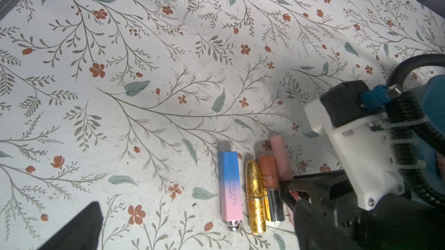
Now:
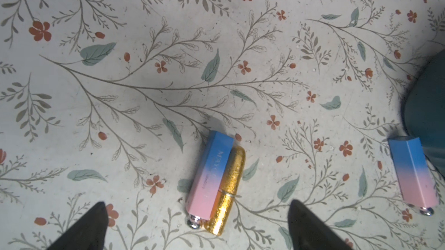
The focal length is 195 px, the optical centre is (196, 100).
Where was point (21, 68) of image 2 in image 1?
[81, 96]
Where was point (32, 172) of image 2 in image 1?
[82, 175]
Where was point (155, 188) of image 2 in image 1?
[174, 194]
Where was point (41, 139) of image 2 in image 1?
[91, 150]
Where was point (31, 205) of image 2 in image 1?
[79, 202]
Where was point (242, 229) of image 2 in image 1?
[244, 234]
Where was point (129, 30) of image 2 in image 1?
[160, 71]
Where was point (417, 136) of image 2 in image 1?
hidden
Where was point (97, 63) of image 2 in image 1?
[136, 95]
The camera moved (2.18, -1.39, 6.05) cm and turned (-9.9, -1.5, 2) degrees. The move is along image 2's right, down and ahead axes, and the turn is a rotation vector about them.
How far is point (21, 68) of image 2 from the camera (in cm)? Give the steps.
In image 1: (81, 96)
Lens distortion: small
Corrected for the turn = (81, 96) rotated by (9.9, 1.5, -2) degrees = (85, 66)
Shift in x = 85 − 21 = 64 px
Pixels from centre = 85 − 196 = -111 px
Depth = (focal length × move right − pixels from centre × move ahead) / shift = (195 × 2.18 − (-111) × 6.05) / 64 = (425.1 − (-671.55)) / 64 = 1096.65 / 64 = 17.1 cm
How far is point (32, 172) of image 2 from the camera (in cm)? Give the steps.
In image 1: (82, 175)
Lens distortion: small
Corrected for the turn = (82, 175) rotated by (9.9, 1.5, -2) degrees = (96, 141)
Shift in x = 96 − 32 = 64 px
Pixels from centre = 96 − 196 = -100 px
Depth = (focal length × move right − pixels from centre × move ahead) / shift = (195 × 2.18 − (-100) × 6.05) / 64 = (425.1 − (-605)) / 64 = 1030.1 / 64 = 16.1 cm
